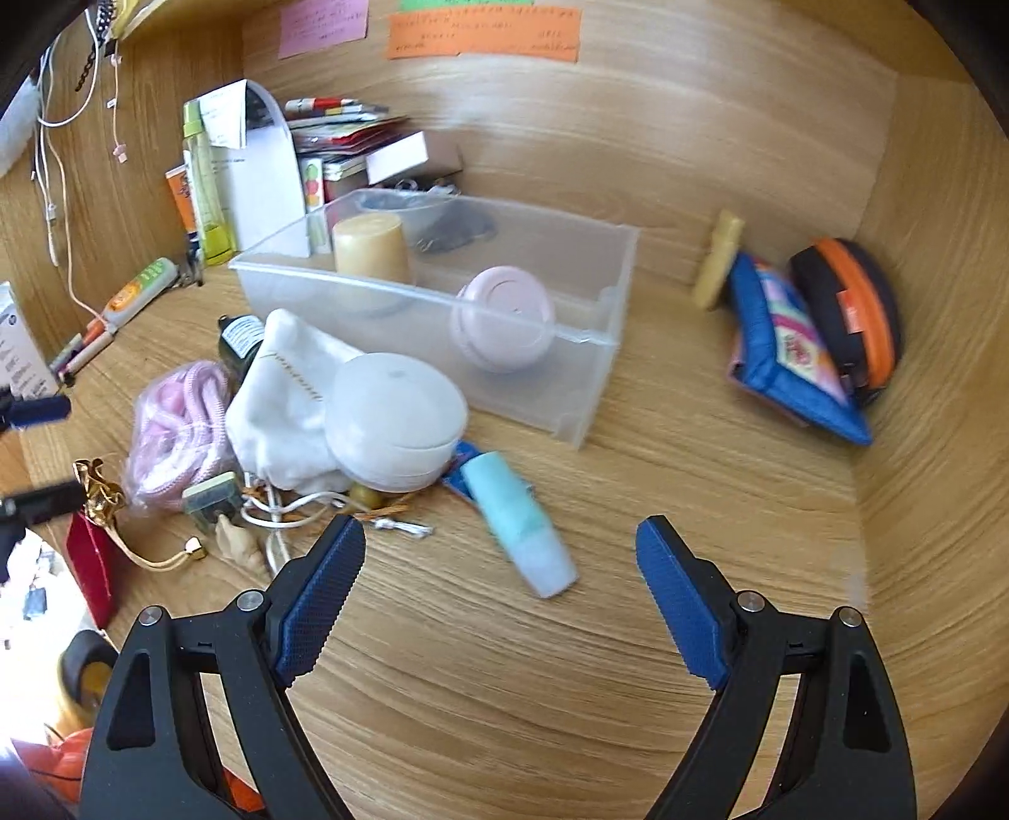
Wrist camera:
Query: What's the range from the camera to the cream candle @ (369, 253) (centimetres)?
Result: It's roughly 24.7cm from the lens.
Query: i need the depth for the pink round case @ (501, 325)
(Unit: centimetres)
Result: Close to 17.3cm.
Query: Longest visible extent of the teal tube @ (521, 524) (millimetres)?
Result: It comes to about 72mm.
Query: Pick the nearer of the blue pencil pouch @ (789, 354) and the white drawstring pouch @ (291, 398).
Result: That's the white drawstring pouch.
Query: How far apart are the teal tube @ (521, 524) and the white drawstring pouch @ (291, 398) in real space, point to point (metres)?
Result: They're about 0.126m apart.
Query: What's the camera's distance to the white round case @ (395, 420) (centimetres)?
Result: I'd estimate 16.4cm.
